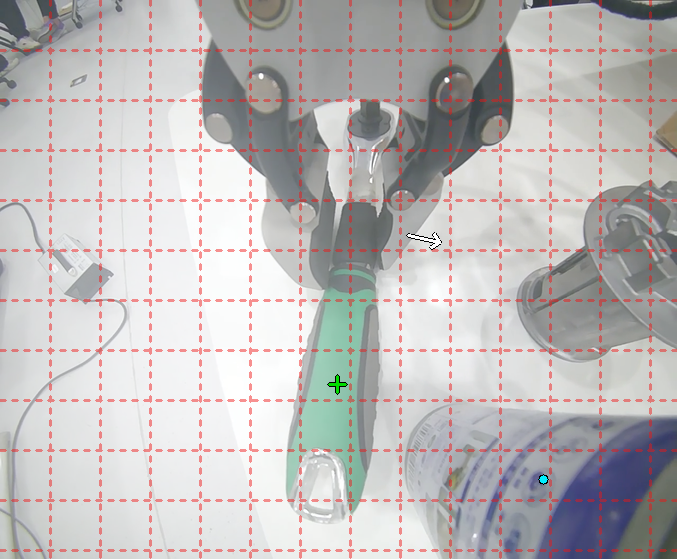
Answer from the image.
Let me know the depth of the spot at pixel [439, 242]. Roughly 0.140 m.
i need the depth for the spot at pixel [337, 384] The spot at pixel [337, 384] sits about 0.088 m away.
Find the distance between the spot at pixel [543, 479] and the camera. I'd say 0.031 m.
